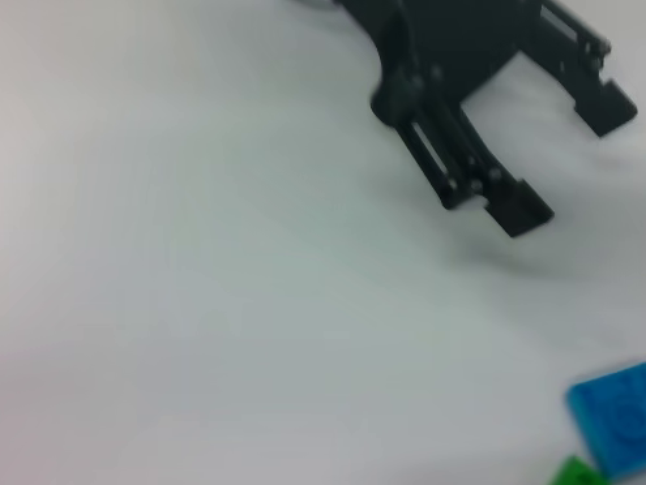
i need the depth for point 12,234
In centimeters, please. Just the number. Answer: 32.6
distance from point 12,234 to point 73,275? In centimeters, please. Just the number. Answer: 3.4
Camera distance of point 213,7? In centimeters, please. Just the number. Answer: 40.2
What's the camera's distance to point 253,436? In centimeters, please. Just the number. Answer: 27.9
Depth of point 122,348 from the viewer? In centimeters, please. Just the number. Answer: 29.7
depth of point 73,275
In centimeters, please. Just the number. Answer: 31.5
